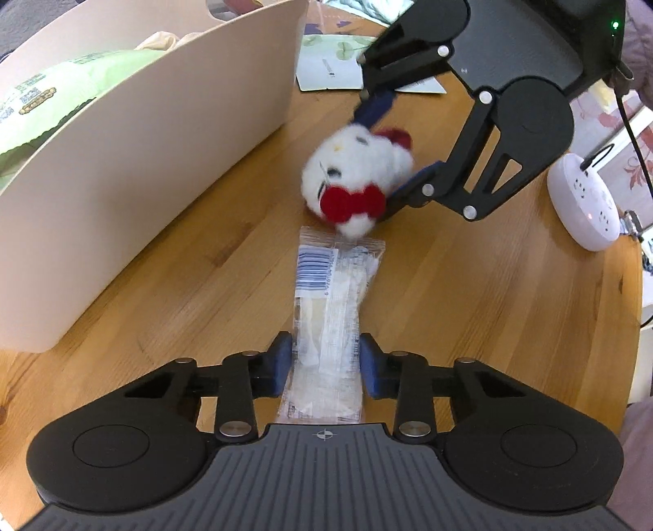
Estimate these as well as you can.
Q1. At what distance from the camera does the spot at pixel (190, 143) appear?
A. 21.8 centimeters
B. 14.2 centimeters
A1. B. 14.2 centimeters

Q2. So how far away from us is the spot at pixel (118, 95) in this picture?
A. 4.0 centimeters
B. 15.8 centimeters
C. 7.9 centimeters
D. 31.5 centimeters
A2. C. 7.9 centimeters

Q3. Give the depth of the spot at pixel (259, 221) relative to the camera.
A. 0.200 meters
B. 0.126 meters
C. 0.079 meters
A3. A. 0.200 meters

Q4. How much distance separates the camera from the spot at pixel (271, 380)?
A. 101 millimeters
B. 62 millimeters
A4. A. 101 millimeters

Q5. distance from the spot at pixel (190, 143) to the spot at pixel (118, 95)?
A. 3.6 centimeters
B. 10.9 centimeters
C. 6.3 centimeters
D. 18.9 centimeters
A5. C. 6.3 centimeters

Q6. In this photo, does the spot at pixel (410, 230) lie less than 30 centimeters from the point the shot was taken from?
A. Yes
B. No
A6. A. Yes

